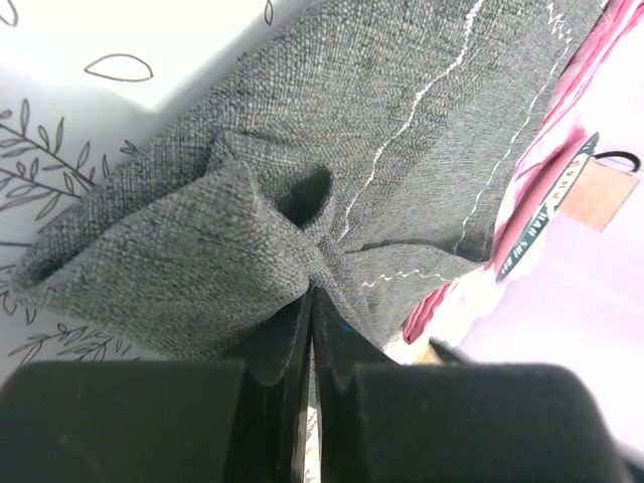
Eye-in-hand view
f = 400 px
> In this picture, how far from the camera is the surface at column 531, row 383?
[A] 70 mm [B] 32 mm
[B]
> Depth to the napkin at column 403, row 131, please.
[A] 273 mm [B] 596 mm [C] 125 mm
[C]
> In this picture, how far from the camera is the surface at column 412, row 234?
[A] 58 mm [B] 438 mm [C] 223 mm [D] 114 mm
[C]
